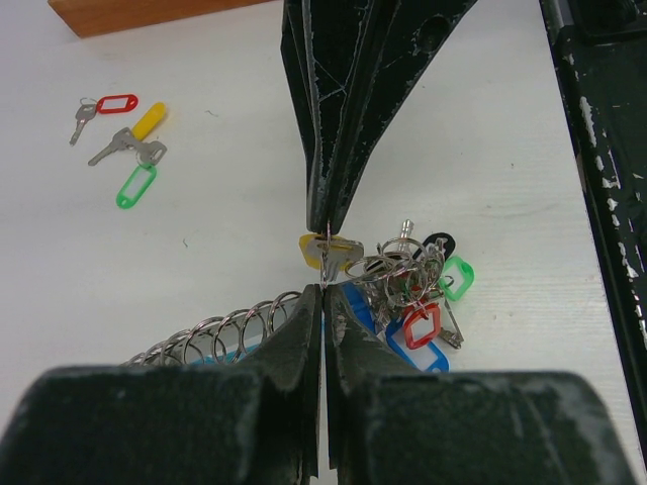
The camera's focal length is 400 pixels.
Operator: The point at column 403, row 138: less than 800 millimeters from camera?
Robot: yes
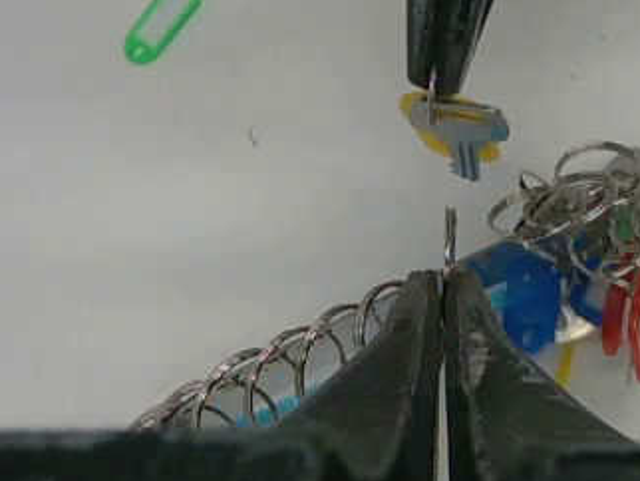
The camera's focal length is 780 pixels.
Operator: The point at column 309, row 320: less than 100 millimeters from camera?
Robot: no
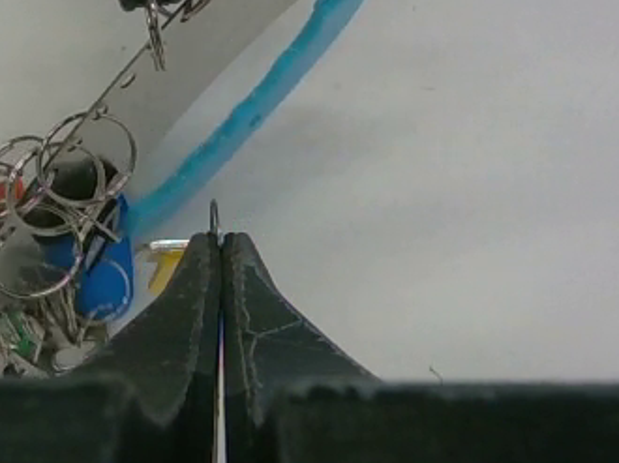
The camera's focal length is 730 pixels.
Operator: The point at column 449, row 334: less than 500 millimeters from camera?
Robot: yes
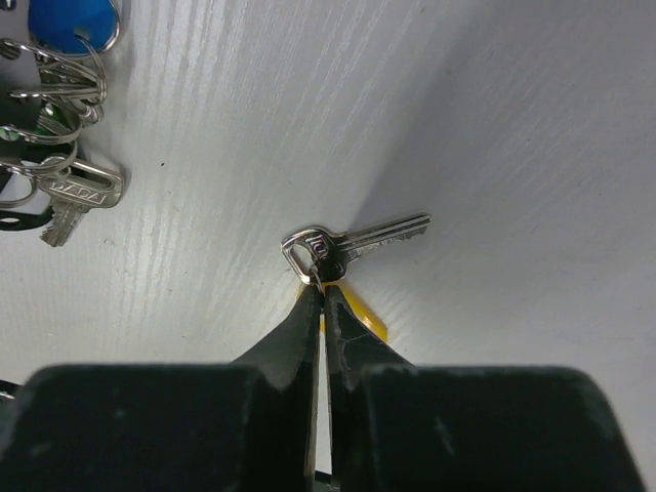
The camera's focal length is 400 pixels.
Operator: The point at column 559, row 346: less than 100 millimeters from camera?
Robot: no
